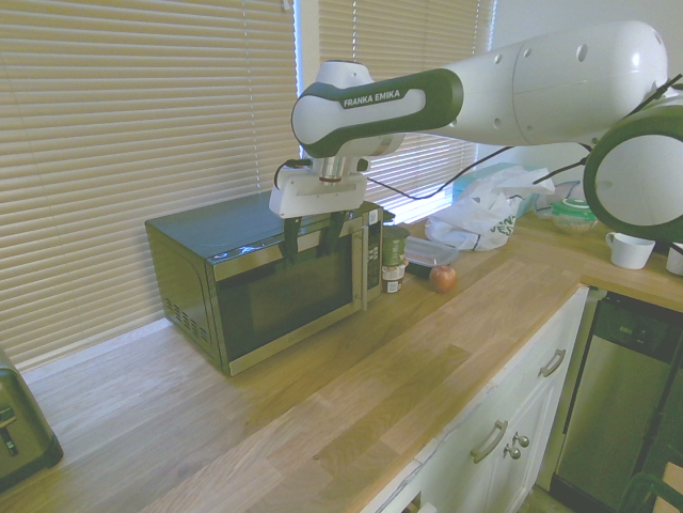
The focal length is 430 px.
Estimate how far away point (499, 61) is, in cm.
44.0
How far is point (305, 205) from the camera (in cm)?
73.6
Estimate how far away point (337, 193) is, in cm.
77.7
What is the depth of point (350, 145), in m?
0.587
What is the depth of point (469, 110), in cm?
45.5
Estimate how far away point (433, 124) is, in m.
0.471
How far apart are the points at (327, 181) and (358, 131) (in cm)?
20.9
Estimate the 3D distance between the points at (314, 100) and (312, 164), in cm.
16.1
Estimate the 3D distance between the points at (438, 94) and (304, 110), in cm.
18.9
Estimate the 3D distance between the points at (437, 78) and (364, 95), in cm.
9.3
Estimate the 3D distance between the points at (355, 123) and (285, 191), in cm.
20.8
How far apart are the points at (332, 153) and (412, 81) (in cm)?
15.5
